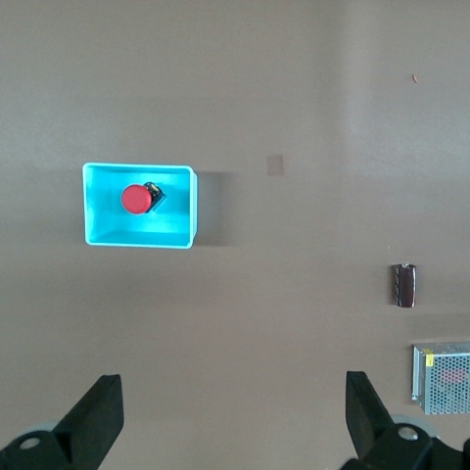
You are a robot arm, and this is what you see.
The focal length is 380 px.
Which way must the camera pan, left or right, for the red button at pixel <136, 198> to arrive at the middle of the frame? left
Relative to the red button at pixel <136, 198>, is the camera's pointing error a rightward one? yes
